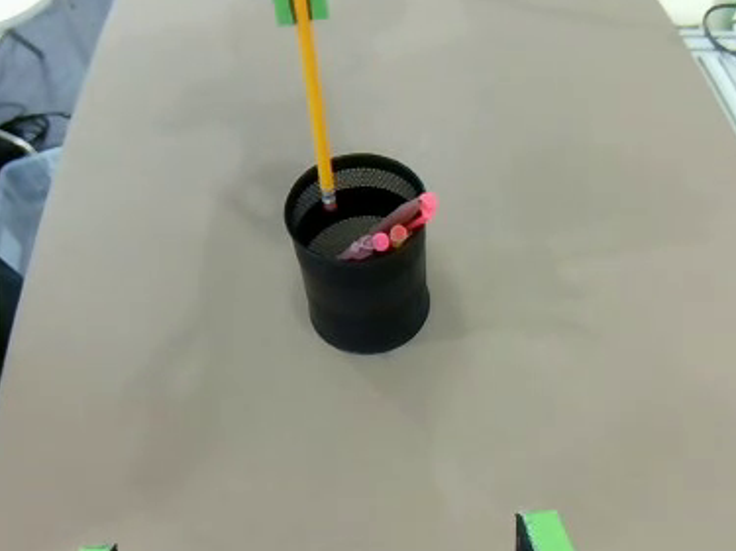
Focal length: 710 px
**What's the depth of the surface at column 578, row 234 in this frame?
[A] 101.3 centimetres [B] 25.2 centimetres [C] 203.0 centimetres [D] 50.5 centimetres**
[D]

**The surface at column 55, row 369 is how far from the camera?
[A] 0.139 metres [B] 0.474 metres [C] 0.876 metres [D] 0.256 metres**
[B]

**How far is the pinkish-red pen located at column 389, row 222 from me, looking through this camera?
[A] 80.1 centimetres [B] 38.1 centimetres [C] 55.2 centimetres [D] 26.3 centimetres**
[B]

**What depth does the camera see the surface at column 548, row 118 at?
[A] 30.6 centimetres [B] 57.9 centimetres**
[B]

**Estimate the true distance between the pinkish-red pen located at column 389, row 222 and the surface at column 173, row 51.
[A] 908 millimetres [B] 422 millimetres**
[B]

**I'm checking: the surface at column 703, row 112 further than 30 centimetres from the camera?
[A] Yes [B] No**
[A]

